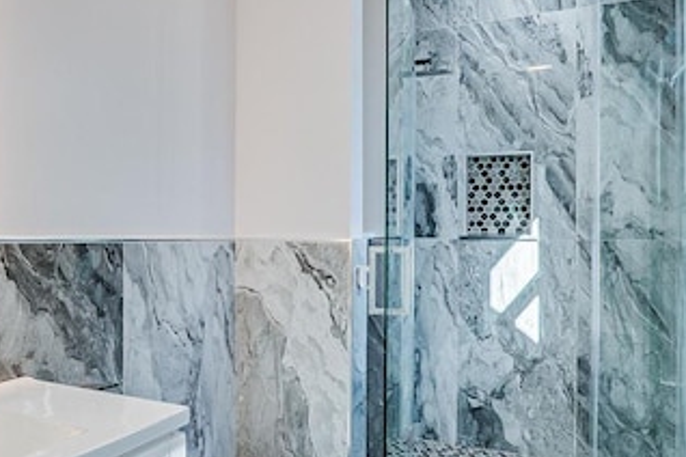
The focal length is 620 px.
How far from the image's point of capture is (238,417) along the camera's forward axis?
2086 mm

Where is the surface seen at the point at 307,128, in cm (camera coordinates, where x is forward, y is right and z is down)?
(204, -13, -33)

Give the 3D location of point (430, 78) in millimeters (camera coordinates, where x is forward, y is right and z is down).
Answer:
(3381, 449, -807)

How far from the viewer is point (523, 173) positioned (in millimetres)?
3239

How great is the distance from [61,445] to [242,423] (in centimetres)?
124

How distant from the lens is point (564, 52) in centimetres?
314

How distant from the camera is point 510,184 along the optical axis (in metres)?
3.27

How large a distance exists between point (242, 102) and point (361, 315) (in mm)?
848

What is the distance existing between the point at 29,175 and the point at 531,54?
102 inches

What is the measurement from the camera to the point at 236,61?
214 centimetres

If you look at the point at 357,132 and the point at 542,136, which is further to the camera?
the point at 542,136

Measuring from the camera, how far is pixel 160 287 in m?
1.73

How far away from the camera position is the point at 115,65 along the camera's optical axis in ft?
5.22

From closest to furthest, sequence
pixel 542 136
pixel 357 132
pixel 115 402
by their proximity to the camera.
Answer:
pixel 115 402 < pixel 357 132 < pixel 542 136

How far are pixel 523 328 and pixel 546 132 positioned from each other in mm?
991

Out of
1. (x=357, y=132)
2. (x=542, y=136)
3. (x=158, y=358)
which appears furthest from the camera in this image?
(x=542, y=136)

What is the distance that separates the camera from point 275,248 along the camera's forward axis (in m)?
2.06

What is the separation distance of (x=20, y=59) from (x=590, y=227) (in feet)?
8.64

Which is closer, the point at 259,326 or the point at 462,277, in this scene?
the point at 259,326

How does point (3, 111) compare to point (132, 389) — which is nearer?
point (3, 111)

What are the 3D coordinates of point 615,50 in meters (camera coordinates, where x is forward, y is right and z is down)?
(3.00, 1.24, -0.82)

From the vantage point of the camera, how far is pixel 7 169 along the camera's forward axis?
1277 millimetres

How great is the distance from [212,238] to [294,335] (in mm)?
419
